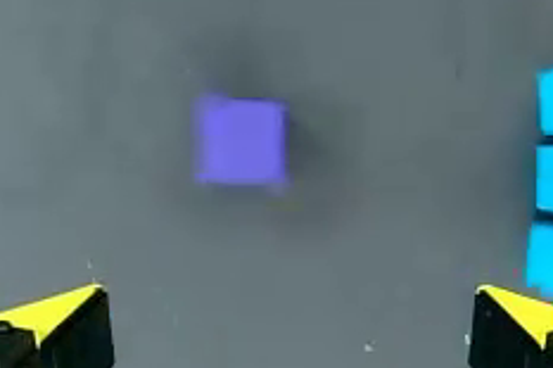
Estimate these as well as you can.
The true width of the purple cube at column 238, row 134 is 0.030 m.
